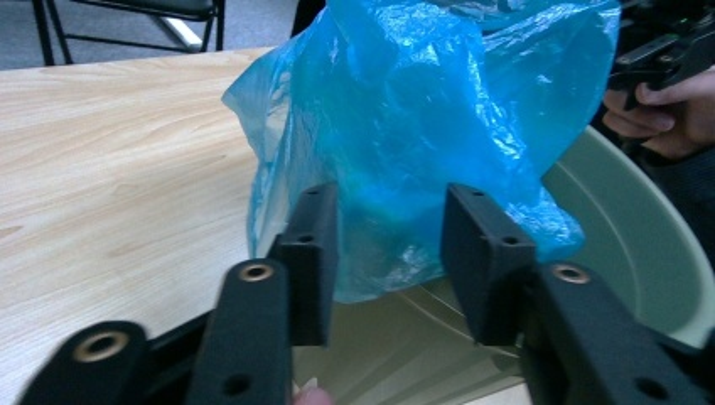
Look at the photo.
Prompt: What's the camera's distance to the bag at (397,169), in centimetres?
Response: 12.6 centimetres.

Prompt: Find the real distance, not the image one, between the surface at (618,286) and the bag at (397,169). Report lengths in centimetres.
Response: About 14.2 centimetres.

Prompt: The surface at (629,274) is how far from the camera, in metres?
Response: Roughly 0.184 metres from the viewpoint.

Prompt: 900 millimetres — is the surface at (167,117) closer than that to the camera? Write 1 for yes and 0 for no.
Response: 1

